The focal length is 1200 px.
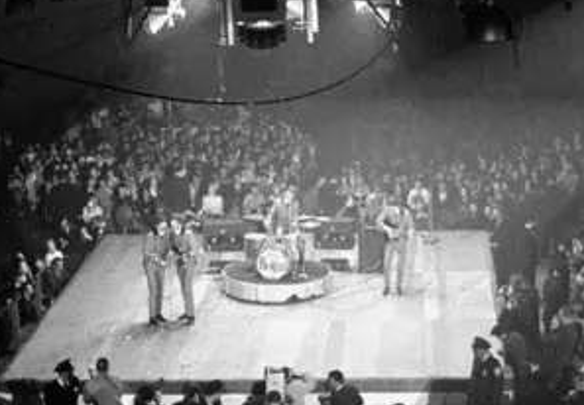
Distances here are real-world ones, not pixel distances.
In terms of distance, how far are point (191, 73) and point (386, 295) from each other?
423 inches

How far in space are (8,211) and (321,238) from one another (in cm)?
420

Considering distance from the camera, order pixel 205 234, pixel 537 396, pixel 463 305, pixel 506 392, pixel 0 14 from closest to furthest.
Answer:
1. pixel 537 396
2. pixel 506 392
3. pixel 463 305
4. pixel 205 234
5. pixel 0 14

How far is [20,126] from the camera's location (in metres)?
19.9

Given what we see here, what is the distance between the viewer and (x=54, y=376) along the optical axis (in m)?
11.5

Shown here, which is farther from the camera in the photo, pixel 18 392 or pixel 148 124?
pixel 148 124

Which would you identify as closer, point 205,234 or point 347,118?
point 205,234

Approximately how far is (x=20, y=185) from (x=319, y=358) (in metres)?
6.29

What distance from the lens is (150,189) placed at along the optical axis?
16942 mm

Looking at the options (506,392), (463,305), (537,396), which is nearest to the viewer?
(537,396)

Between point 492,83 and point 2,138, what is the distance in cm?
915

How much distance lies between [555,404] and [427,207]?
705 centimetres

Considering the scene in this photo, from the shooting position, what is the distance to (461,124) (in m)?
21.3

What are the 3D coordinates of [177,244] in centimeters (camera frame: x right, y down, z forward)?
(-119, 44, 1252)

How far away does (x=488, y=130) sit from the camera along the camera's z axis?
20848mm

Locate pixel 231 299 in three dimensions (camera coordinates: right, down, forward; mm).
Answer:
(-704, 1123, 13809)

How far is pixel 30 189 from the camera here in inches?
648

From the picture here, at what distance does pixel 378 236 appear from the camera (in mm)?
14669

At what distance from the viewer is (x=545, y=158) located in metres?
17.0

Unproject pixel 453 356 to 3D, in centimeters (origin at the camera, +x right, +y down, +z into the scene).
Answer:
(156, 150, 1160)

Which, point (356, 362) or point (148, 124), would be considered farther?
point (148, 124)

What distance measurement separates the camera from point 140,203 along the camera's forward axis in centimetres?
1695

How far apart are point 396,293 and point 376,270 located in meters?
1.07
